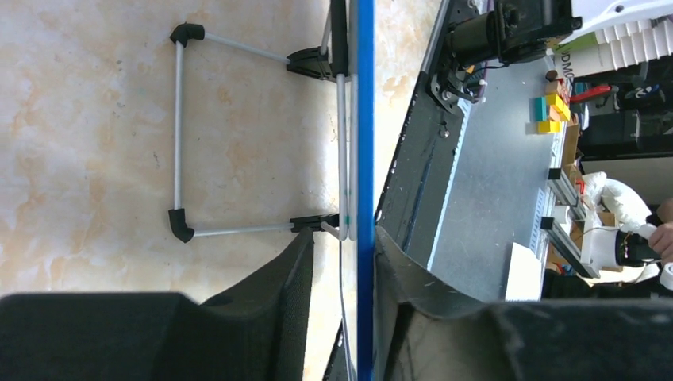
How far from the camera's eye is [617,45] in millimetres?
746

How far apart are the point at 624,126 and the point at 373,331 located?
4.725 meters

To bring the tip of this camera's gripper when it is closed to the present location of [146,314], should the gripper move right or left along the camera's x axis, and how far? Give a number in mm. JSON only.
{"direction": "left", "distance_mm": 19}

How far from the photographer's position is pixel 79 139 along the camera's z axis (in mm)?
210

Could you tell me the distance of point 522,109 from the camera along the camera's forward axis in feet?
2.291

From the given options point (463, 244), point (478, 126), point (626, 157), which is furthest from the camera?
point (626, 157)

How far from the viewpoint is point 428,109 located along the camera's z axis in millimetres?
465

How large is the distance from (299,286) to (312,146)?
9.94 inches

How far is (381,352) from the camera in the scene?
3.84 inches

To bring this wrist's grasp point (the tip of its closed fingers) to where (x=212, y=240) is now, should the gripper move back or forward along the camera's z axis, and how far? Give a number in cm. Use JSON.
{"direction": "forward", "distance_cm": 11.8}

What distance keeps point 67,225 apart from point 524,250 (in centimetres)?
72.3

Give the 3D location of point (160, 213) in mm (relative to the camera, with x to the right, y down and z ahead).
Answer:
(-128, 16, 242)

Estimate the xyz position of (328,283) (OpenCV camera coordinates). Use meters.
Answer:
(-0.013, 0.094, 0.349)

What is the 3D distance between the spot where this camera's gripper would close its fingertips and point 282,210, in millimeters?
170

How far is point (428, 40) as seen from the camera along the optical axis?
1.543 feet

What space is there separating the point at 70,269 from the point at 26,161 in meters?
0.068

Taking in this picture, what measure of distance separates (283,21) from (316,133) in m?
0.106

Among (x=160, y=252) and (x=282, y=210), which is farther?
(x=282, y=210)

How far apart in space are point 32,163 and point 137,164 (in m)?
0.053

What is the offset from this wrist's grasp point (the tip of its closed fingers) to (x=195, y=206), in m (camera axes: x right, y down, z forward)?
(-0.111, -0.007, 0.109)

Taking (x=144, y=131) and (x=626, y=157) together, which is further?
(x=626, y=157)

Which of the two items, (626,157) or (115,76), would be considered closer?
(115,76)

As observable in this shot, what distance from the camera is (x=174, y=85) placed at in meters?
0.248

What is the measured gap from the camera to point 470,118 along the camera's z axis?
0.546m

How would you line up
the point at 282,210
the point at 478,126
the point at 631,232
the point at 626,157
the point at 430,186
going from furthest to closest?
the point at 626,157
the point at 631,232
the point at 478,126
the point at 430,186
the point at 282,210

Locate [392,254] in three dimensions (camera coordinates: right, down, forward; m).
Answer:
(0.017, 0.021, 0.114)

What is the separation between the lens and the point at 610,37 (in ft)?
2.415
